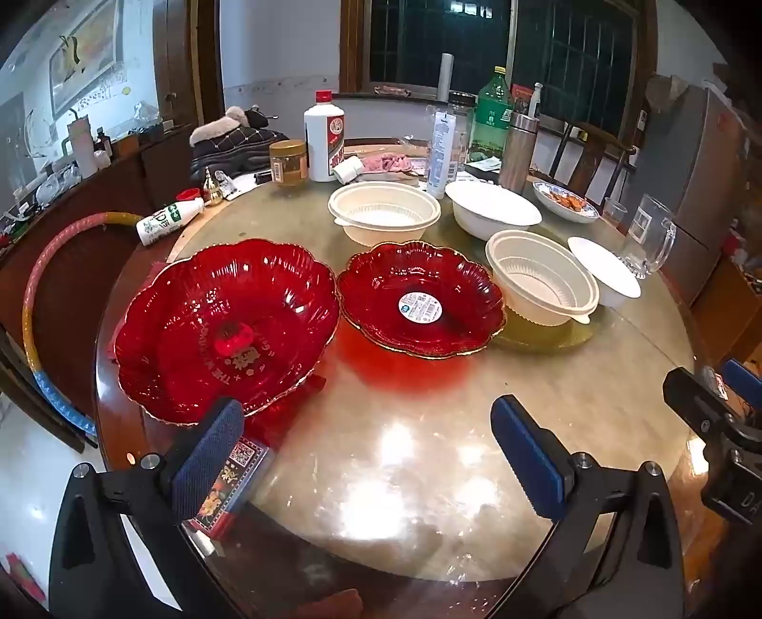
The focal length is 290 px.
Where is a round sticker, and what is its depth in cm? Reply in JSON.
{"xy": [421, 298], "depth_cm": 29.7}
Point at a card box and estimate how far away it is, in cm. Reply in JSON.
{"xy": [228, 481], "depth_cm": 16.8}
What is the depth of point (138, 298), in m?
0.210
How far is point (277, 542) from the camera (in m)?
0.161
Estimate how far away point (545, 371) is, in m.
0.278
